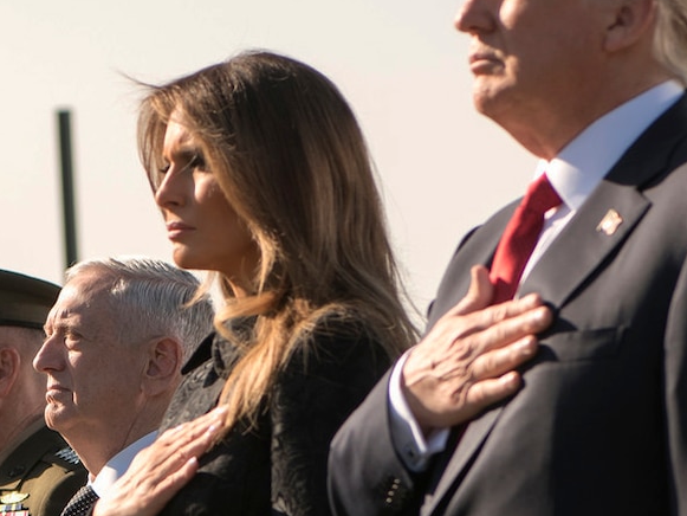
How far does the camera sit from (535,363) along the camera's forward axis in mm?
2948

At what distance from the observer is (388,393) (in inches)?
126

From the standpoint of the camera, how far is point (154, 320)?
203 inches

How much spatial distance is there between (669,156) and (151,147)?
1.62 metres

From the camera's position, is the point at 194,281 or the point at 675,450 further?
the point at 194,281

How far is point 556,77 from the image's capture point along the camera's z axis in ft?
10.3

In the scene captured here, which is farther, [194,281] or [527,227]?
[194,281]

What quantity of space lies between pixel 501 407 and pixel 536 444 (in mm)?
105

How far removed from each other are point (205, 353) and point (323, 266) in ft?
1.17

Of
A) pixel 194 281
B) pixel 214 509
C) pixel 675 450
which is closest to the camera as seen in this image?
pixel 675 450

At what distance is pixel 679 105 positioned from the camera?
3.15 m

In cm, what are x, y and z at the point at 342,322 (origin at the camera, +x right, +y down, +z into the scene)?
(0, 12, 391)

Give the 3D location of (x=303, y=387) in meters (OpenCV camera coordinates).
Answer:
(-0.07, 0.23, 3.80)

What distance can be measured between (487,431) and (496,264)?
33 cm

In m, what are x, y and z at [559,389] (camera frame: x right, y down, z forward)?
(0.29, 0.18, 2.89)

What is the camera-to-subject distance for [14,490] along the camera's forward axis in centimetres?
578

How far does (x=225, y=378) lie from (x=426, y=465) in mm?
999

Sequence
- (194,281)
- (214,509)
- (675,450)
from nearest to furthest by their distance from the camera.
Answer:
1. (675,450)
2. (214,509)
3. (194,281)

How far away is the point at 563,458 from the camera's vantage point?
286cm

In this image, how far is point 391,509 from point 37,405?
318 cm

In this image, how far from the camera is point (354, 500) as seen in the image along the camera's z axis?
3.25m

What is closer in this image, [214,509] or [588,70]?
[588,70]

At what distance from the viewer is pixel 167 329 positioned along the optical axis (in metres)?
5.15
